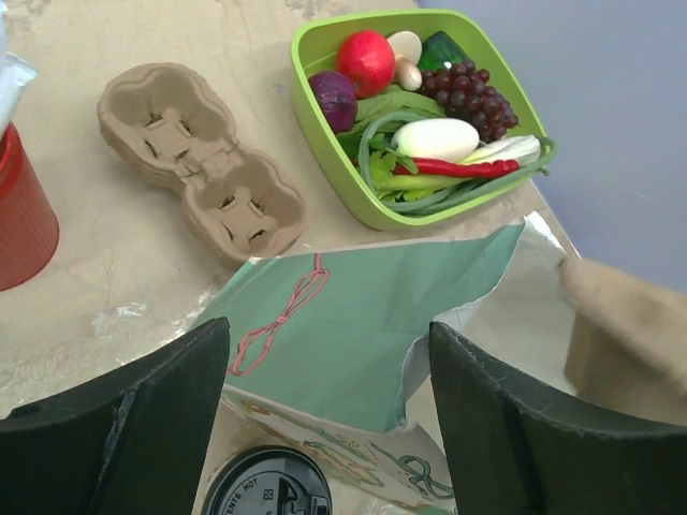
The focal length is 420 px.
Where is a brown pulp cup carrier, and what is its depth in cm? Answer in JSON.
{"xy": [163, 118], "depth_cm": 42.2}
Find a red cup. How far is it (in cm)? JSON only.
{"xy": [29, 230], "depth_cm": 30.7}
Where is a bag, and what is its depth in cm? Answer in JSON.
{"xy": [327, 364], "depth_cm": 19.1}
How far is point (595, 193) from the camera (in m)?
0.68
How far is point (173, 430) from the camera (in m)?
0.10
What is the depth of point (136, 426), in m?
0.08
